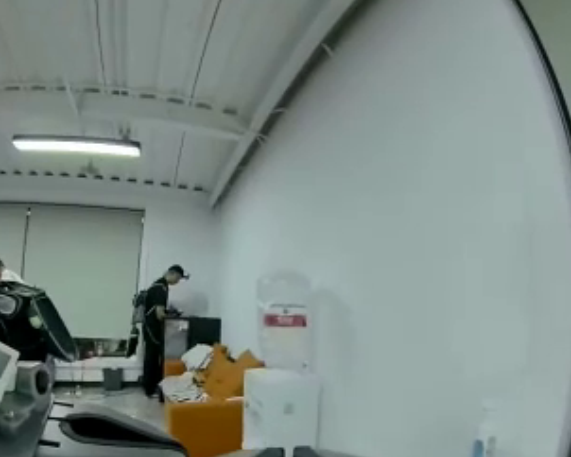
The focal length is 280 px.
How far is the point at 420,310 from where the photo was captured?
0.837 metres

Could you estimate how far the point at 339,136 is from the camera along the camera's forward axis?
4.957 ft

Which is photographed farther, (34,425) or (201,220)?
(201,220)

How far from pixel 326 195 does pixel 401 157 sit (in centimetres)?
52.6

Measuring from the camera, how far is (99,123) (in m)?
2.636

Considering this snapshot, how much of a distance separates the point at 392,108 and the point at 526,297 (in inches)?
35.42

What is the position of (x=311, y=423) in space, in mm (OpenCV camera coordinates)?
(122, 893, 1109)

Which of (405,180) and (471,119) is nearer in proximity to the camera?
(471,119)

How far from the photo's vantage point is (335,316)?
1.246m

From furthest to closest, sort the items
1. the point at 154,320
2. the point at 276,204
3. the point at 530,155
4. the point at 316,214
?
the point at 154,320 → the point at 276,204 → the point at 316,214 → the point at 530,155

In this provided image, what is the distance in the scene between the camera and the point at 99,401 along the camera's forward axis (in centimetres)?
259.3

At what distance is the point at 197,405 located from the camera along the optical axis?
1478 mm

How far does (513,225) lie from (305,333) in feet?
3.115

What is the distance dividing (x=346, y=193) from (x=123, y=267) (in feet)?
11.759

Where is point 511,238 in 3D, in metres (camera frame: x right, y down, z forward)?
(0.570, -0.006, 0.631)

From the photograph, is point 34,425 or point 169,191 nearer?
point 34,425

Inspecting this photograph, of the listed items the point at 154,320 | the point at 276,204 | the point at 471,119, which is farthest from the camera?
the point at 154,320

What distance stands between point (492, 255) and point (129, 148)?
2.739 meters

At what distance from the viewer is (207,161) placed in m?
3.523

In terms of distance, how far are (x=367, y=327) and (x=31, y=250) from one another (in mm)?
4539

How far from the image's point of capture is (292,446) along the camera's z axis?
40.92 inches

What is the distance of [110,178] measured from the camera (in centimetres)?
386.6

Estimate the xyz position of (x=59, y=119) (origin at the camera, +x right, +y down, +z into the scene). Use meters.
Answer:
(-1.992, -1.101, 2.266)
